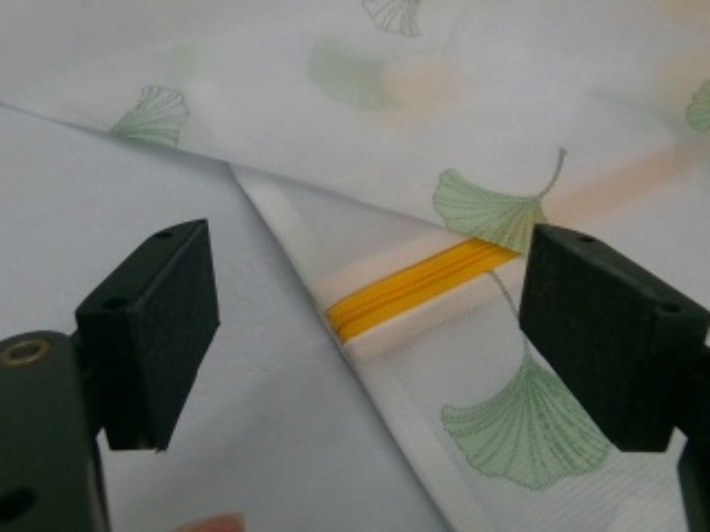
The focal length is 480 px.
proximity winner point (593, 313) vs the cloth located at (533, 134): point (593, 313)
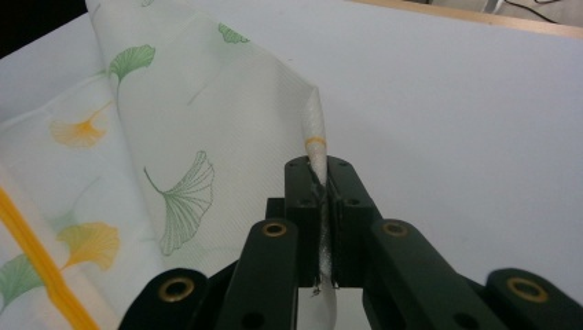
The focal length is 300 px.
proximity winner point (169, 98) vs point (457, 169): point (457, 169)
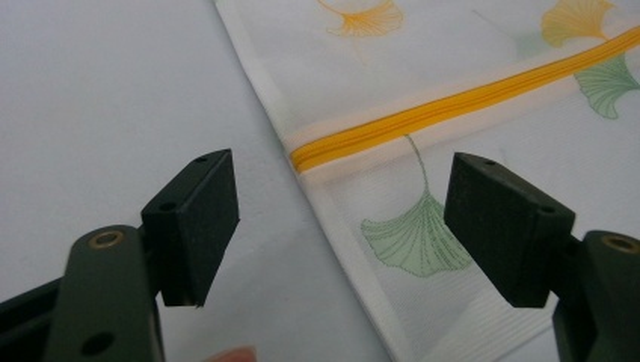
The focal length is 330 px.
proximity winner point (526, 134) vs point (29, 27): point (526, 134)
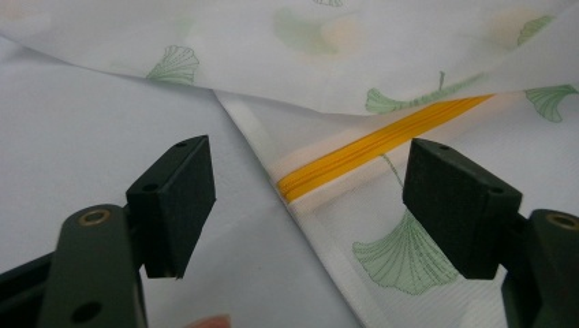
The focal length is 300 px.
proximity winner point (469, 70) vs the bright orange zipper located at (381, 140): the bright orange zipper located at (381, 140)
